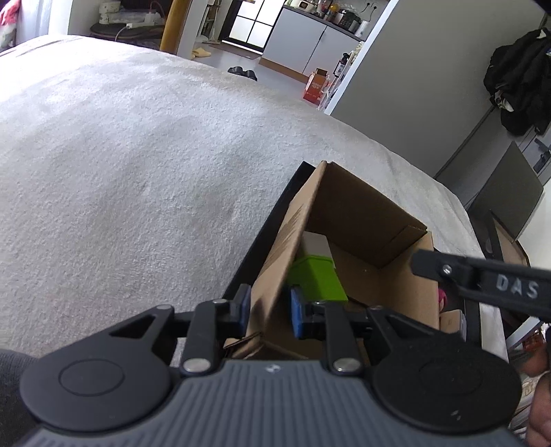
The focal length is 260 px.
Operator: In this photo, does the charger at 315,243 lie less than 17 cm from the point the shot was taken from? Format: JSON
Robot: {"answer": false}
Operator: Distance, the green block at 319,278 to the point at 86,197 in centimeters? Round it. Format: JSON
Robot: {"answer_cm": 26}
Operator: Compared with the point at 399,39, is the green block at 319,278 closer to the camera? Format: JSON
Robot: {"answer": true}
